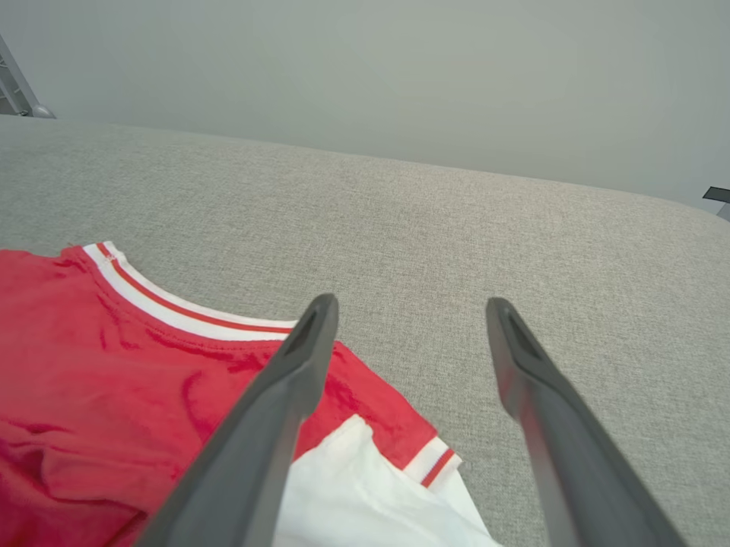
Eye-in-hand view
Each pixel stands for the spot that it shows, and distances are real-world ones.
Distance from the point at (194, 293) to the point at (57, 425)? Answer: Looks like 9.4 centimetres.
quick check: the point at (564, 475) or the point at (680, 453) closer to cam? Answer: The point at (564, 475) is nearer the lens.
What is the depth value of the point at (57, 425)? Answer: The point at (57, 425) sits about 15.6 centimetres away.
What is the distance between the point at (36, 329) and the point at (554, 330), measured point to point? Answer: I'd say 28.4 centimetres.
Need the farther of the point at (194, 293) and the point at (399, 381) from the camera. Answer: Farther: the point at (194, 293)
